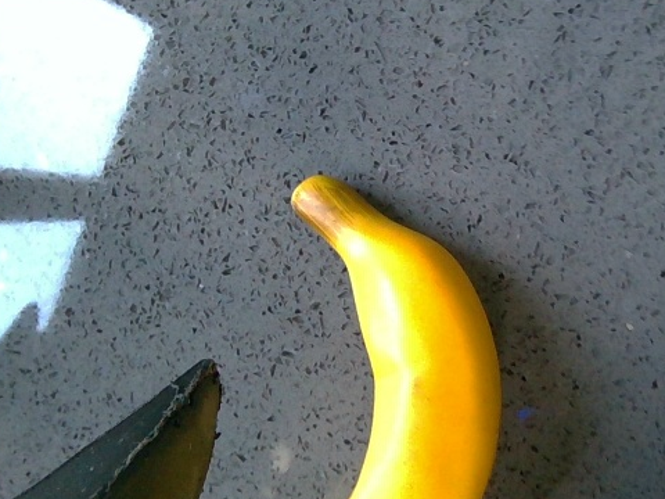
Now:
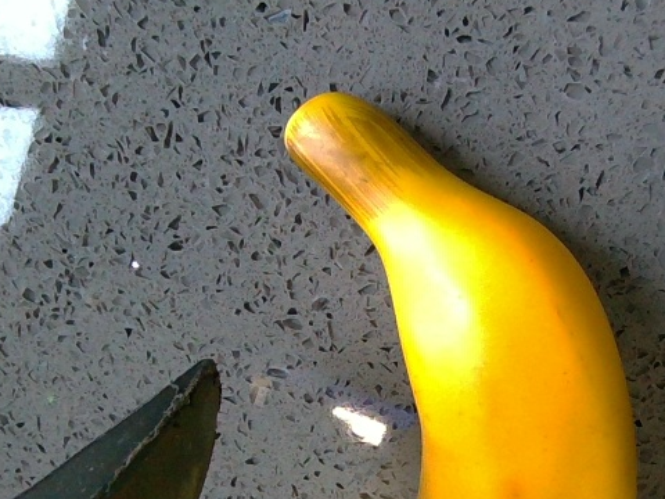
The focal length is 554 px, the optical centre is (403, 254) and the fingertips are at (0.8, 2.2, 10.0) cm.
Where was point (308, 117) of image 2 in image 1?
[304, 189]
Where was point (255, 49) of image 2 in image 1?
[275, 154]
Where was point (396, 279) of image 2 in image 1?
[359, 290]
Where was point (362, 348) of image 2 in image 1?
[341, 334]
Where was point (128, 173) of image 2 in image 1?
[199, 229]
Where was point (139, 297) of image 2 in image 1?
[202, 306]
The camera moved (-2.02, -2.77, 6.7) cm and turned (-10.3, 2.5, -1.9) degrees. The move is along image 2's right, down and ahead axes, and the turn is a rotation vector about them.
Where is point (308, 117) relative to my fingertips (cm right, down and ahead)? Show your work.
Same point in image 1: (304, 189)
Lens distortion: small
With the camera's turn undone = (304, 189) rotated by (10.3, -2.5, 1.9) degrees = (278, 80)
Shift in y = 80 - 117 = -37 px
Pixels from centre = 80 - 254 = -174 px
Depth = (focal length * move down - pixels from centre * move ahead) / shift = (554 * (-2.77) - (-174) * 6.7) / (-37) = (-1534.58 - (-1165.8)) / (-37) = -368.78 / (-37) = 10.0 cm
Right of the camera = (x - centre x) * depth / focal length = (308 - 403) * 10.0 / 554 = -1.7 cm
Down from the camera = (y - centre y) * depth / focal length = (117 - 254) * 10.0 / 554 = -2.5 cm
Offset = (right, down, depth) - fingertips = (-1.7, -2.5, 10.0) - (0.8, 2.2, 10.0) = (-2.5, -4.7, 0.0) cm
Between the fingers? no
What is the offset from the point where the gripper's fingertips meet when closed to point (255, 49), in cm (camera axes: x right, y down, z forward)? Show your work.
Same point in image 1: (275, 154)
Lens distortion: small
With the camera's turn undone = (275, 154) rotated by (10.3, -2.5, 1.9) degrees = (247, 40)
Shift in y = 40 - 49 = -9 px, too small to triangulate
Depth by eye ~ 10.4 cm
Right of the camera = (x - centre x) * depth / focal length = (255 - 403) * 10.4 / 554 = -2.8 cm
Down from the camera = (y - centre y) * depth / focal length = (49 - 254) * 10.4 / 554 = -3.8 cm
Offset = (right, down, depth) - fingertips = (-2.8, -3.8, 10.4) - (0.8, 2.2, 10.0) = (-3.6, -6.0, 0.4) cm
Between the fingers? no
